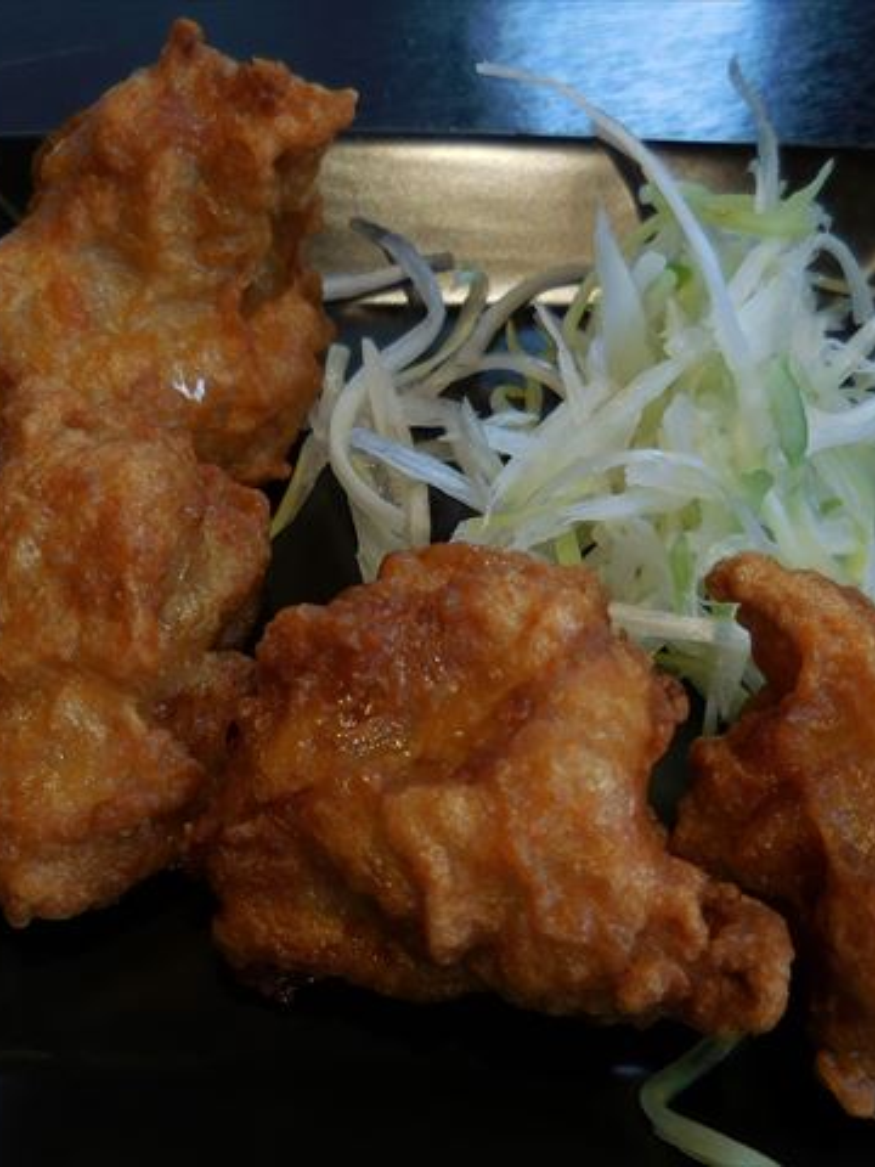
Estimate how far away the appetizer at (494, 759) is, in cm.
19.4
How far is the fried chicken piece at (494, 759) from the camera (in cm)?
19.4
